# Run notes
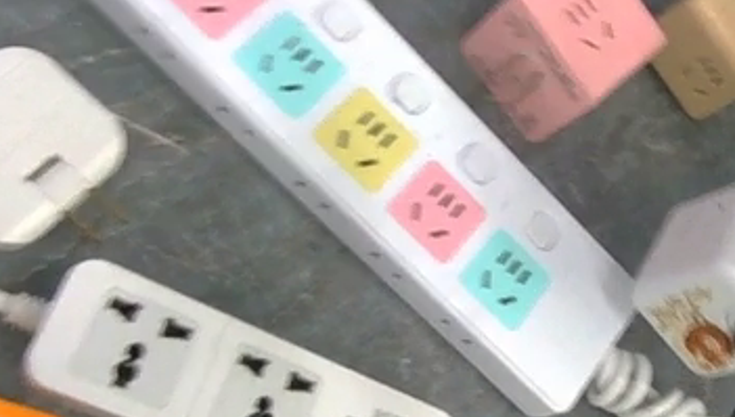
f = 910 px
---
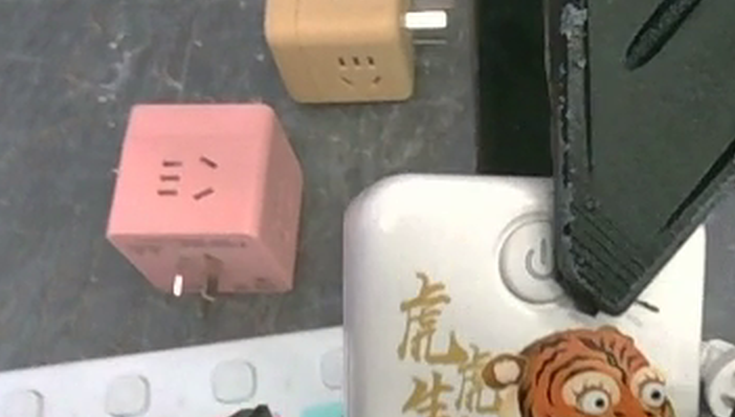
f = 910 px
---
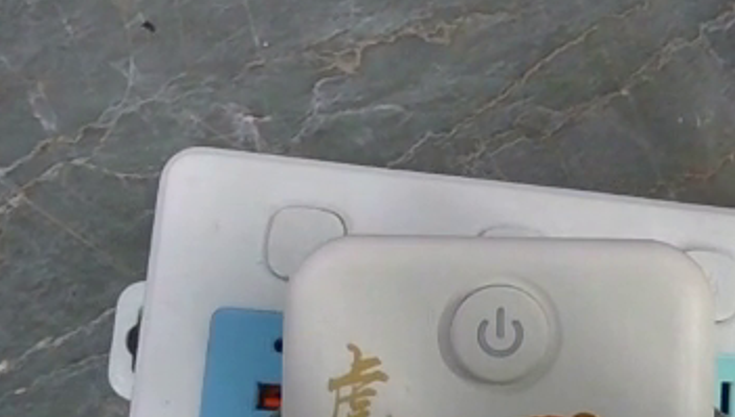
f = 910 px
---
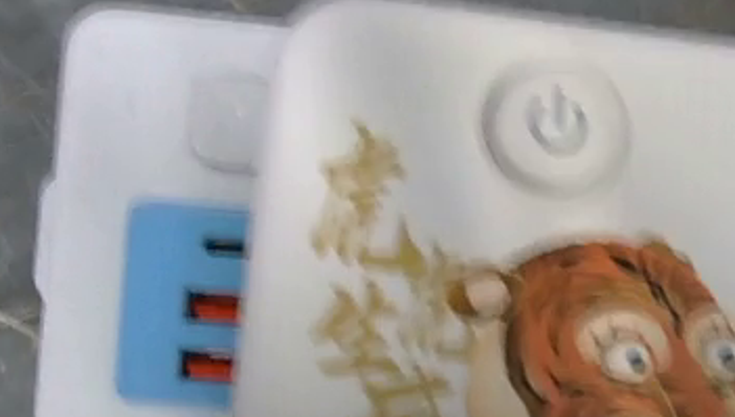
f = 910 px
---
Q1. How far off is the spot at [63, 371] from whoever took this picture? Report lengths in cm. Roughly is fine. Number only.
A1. 16

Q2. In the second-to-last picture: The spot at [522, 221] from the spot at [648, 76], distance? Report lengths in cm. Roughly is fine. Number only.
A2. 7

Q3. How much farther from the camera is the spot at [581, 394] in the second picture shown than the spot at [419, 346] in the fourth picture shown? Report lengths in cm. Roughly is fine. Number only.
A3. 4

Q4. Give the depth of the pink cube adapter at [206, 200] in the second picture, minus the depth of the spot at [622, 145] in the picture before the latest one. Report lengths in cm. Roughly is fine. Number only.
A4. 14

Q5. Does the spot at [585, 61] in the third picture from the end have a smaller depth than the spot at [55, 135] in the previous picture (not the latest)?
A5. Yes

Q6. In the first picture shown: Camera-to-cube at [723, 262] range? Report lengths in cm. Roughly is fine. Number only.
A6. 33

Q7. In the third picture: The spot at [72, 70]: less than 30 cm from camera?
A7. Yes

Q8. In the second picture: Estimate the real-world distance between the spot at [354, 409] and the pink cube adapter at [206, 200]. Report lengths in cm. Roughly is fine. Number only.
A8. 24

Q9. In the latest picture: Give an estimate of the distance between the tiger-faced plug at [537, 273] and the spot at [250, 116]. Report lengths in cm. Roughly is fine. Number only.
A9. 8

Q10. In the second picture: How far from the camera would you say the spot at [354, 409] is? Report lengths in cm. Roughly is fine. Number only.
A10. 14

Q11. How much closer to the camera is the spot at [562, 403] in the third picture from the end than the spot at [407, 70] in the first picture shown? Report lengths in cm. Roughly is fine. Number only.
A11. 27

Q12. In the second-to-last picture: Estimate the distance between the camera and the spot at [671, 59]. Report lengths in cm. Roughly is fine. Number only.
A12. 23

